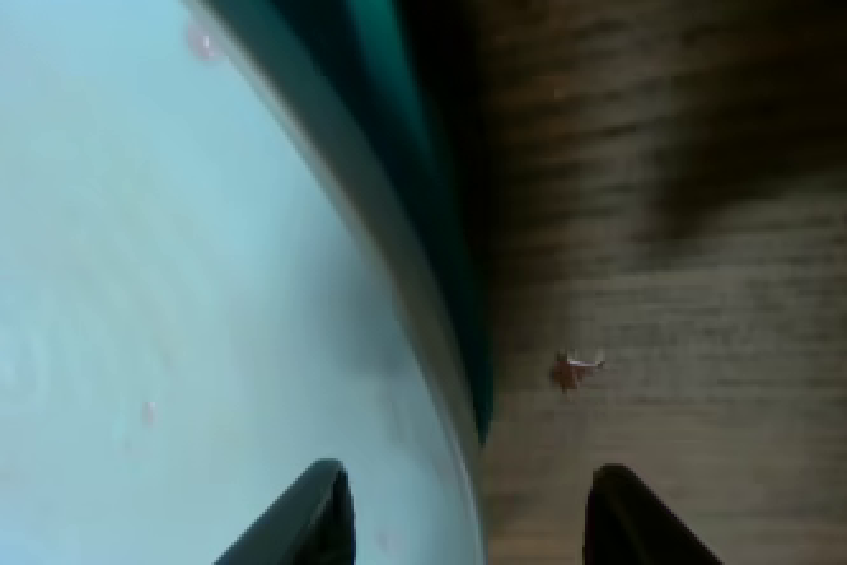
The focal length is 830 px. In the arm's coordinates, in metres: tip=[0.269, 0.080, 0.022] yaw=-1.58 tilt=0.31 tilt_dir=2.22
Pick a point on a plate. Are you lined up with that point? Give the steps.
Plate: pixel (52, 296)
Going straight down, the gripper lands at: (517, 330)
Error right in the image ≈ -0.069 m
Error up in the image ≈ 0.001 m
Image right, in the arm's axes = (cos(yaw), sin(yaw)) = (cos(-1.58), sin(-1.58)) = (-0.009, -1.000)
Image up, in the arm's axes = (-sin(yaw), cos(yaw)) = (1.000, -0.009)
Move = error right · image right + error up · image up = -0.069 · (-0.009, -1.000) + 0.001 · (1.000, -0.009) = (0.002, 0.069) m
New position = tip + move = (0.269, 0.080) + (0.002, 0.069) = (0.271, 0.149) m
Distance to move = √(0.002² + 0.069²) = 0.069 m
Lined up (within 0.02 m)? 0.069 ≥ 0.02, so no
